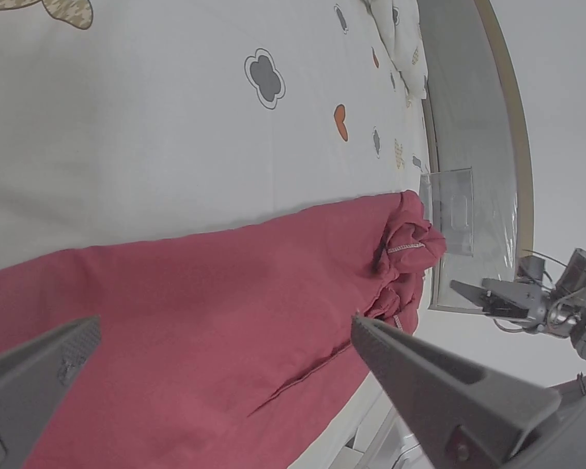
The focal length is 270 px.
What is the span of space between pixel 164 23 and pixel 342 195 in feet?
0.781

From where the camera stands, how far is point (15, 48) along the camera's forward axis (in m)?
0.049

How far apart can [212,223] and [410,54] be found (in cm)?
66.2

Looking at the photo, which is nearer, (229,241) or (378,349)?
(378,349)

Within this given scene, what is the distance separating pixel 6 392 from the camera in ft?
0.110

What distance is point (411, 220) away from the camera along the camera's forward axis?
400 mm

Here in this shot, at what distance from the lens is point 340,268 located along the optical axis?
0.832 ft

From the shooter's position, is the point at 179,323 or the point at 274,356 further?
the point at 274,356

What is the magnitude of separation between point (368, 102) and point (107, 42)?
0.388 meters

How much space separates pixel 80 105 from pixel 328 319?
0.759 feet

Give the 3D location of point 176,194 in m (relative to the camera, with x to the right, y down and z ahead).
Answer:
(-0.058, -0.020, 0.126)

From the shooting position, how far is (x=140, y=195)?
0.109m

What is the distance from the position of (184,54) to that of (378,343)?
6.47 inches

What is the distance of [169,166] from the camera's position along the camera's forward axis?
0.396 feet

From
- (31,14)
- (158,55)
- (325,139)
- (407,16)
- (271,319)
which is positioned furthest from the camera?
(407,16)

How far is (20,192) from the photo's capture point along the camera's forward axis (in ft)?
0.210

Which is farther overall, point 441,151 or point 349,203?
point 441,151

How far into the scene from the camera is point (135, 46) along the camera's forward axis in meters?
0.094

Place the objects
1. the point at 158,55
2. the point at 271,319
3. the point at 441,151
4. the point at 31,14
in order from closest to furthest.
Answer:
the point at 31,14, the point at 158,55, the point at 271,319, the point at 441,151

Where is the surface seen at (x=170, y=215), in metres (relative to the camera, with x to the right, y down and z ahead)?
(-0.060, -0.008, 0.124)

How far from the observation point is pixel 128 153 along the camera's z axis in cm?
10.1

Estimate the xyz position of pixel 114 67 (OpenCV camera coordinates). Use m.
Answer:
(-0.078, -0.075, 0.088)
